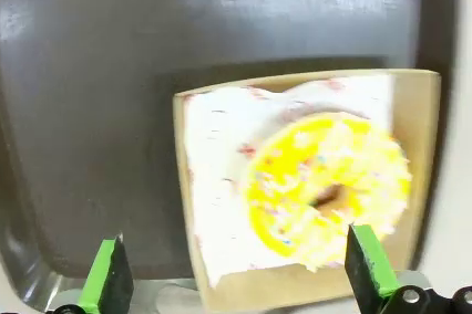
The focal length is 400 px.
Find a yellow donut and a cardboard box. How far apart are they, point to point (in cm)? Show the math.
Yellow donut: pixel (331, 171), depth ≈ 20.0 cm
Cardboard box: pixel (258, 290), depth ≈ 24.1 cm
Difference across the image ≈ 9.1 cm
Depth difference = 24.1 - 20.0 = 4.1 cm
Straight-line distance = sqrt(difference across the image^2 + depth difference^2) = sqrt(9.1^2 + 4.1^2) = 10.0 cm
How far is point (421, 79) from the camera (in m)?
0.194
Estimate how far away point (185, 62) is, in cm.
21.5
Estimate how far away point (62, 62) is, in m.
0.210
